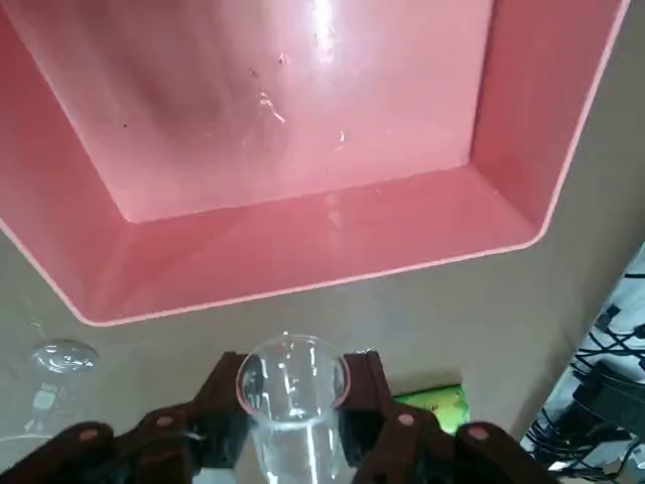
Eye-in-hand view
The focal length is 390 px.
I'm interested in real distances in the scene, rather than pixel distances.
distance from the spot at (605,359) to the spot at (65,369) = 0.79 m
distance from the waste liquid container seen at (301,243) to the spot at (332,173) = 0.07 m
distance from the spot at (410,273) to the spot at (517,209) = 0.16 m
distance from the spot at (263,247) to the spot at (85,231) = 0.12 m
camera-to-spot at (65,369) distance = 0.44 m
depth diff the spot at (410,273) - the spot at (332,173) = 0.10 m
